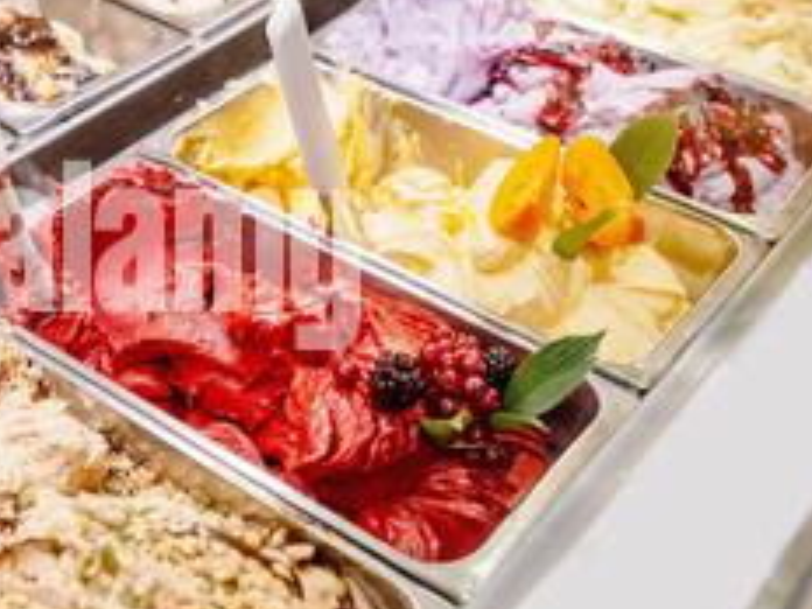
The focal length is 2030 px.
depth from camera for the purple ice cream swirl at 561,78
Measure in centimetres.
107.5

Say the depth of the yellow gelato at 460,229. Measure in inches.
39.0

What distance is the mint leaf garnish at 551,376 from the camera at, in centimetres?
86.7

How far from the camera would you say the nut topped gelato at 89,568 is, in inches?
31.2

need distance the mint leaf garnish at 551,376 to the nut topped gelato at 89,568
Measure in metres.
0.220

